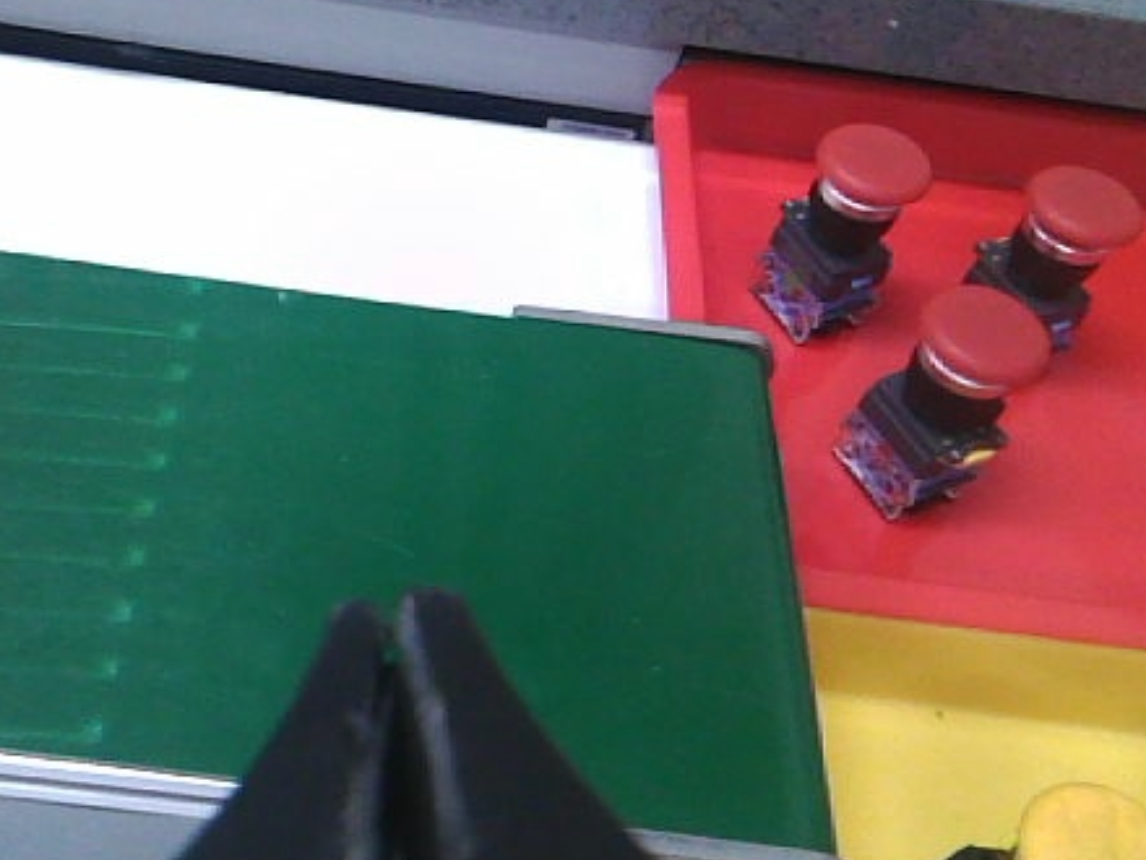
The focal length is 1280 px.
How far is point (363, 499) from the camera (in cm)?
33.3
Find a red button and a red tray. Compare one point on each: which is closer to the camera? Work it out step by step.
Red button: pixel (985, 340), depth: about 37.8 cm
Red tray: pixel (1090, 535), depth: about 42.9 cm
Compare the depths: 37.8 < 42.9
Closer: red button
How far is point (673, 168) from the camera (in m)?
0.489
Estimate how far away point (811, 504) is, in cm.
42.6
